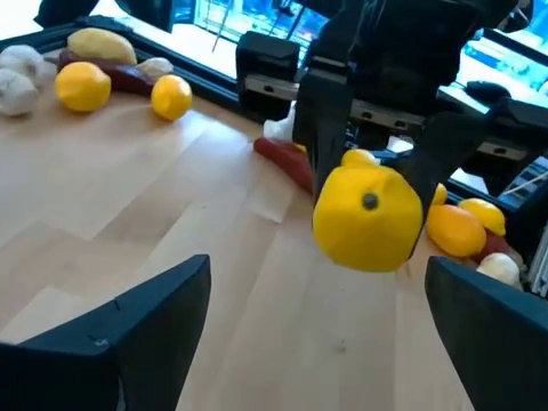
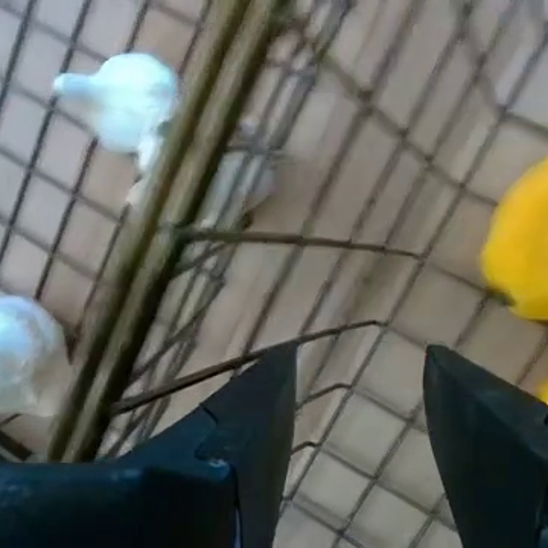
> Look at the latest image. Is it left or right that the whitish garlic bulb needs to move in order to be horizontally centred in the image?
Right.
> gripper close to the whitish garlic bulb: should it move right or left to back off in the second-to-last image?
Right.
